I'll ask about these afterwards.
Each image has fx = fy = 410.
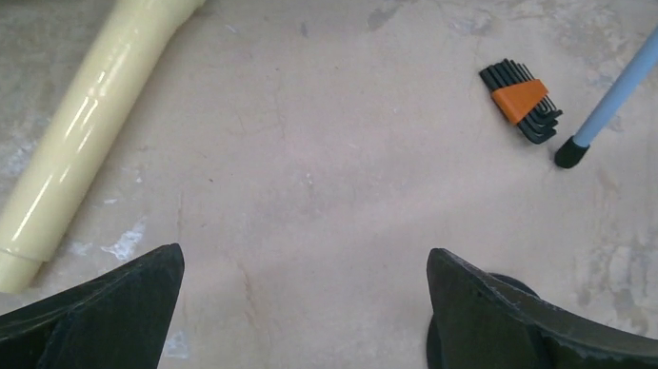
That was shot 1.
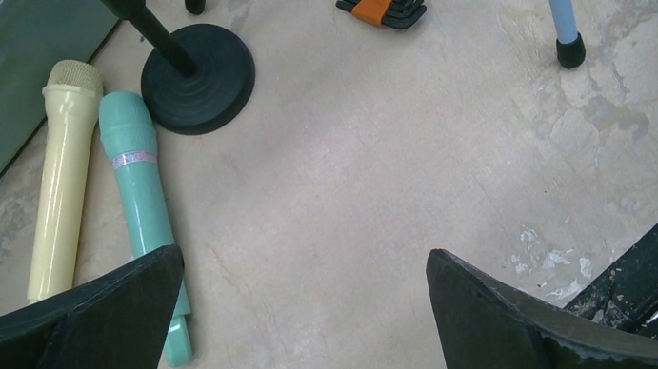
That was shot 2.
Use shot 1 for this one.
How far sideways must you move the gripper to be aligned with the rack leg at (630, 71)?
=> Close to 22.2 cm to the right.
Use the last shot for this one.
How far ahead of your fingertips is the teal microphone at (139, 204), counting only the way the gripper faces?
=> Looks like 13.2 cm.
